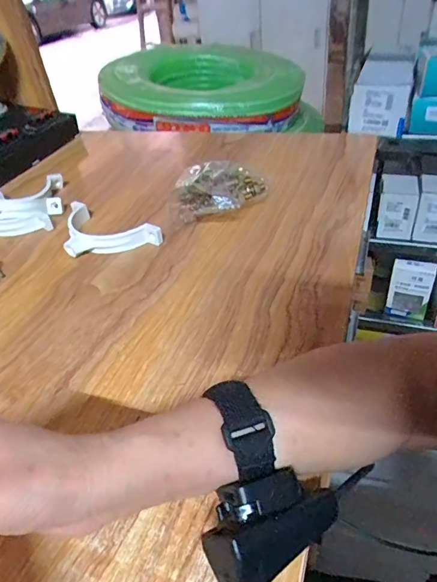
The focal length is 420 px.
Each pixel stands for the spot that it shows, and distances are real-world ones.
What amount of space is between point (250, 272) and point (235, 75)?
103.6 cm

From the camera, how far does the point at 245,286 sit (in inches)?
16.79

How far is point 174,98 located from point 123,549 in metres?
0.875

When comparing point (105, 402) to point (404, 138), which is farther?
point (404, 138)

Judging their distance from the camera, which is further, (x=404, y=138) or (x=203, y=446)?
(x=404, y=138)

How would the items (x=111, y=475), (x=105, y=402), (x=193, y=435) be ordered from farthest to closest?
(x=105, y=402) → (x=193, y=435) → (x=111, y=475)

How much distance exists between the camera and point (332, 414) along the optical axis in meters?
0.238

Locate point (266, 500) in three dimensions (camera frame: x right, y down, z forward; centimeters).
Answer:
(2.4, 10.4, 20.9)

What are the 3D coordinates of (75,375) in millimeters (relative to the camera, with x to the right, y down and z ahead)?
(-119, 71, 354)

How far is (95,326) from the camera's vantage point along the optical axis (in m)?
0.398

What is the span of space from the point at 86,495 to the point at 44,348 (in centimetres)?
22.3

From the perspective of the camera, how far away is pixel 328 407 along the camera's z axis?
0.240m

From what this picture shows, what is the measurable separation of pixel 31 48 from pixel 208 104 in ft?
1.161

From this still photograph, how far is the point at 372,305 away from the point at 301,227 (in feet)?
1.857

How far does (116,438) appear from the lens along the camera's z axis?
8.19 inches

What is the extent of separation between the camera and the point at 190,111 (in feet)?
3.017

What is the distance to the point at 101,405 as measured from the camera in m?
0.328

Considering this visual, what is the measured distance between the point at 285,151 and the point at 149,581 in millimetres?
601

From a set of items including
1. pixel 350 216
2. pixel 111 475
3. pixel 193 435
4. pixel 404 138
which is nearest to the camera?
pixel 111 475

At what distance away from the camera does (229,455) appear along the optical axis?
218 mm

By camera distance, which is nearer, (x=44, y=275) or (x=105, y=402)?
(x=105, y=402)

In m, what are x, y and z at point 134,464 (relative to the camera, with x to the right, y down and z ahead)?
(-0.040, 0.082, 0.200)

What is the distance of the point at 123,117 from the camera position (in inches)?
38.71
